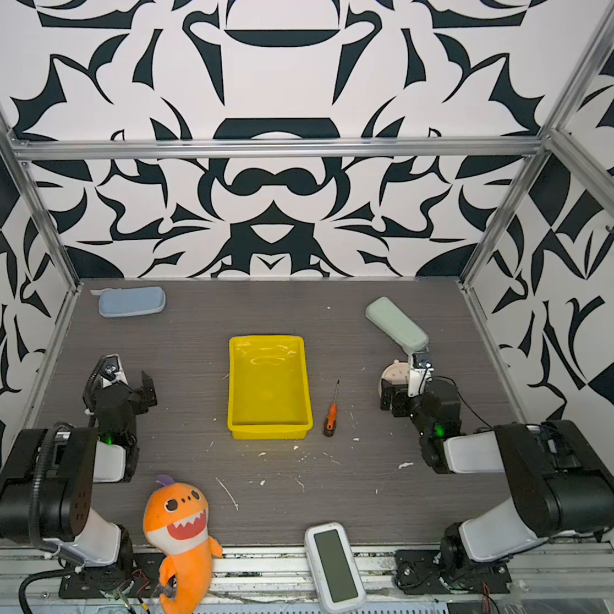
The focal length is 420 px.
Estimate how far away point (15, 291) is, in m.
1.004
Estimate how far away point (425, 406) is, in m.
0.769
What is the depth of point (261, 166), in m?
1.019
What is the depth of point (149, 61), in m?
0.831
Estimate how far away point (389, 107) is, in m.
0.897
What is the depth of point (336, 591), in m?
0.698
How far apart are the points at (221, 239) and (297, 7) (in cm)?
55.8
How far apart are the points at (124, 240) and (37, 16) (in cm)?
53.0
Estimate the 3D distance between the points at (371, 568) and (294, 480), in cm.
20.6
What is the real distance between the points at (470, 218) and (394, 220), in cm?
20.4
